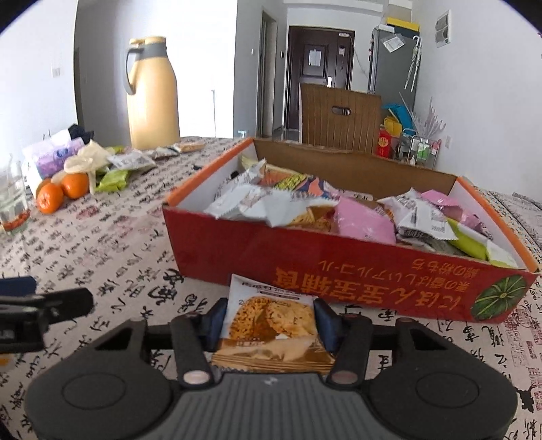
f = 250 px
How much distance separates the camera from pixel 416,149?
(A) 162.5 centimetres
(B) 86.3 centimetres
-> A
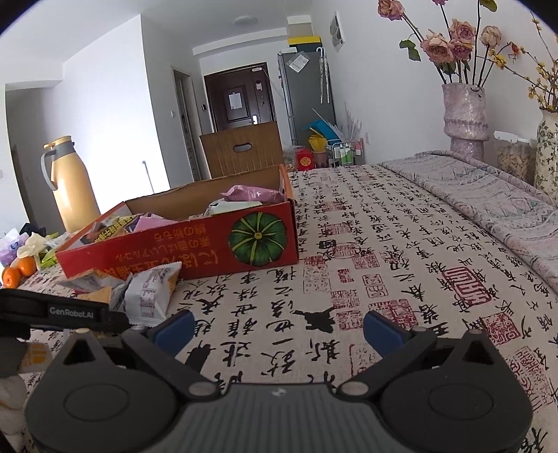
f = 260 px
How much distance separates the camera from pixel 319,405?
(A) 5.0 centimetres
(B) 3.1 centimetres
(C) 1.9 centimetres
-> A
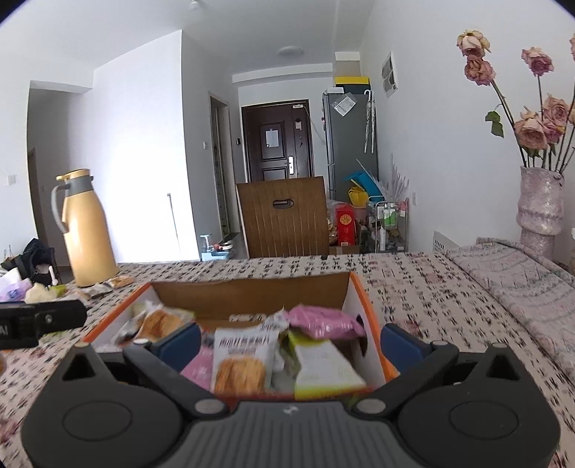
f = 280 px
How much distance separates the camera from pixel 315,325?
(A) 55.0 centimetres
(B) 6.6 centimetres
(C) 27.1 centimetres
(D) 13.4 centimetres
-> C
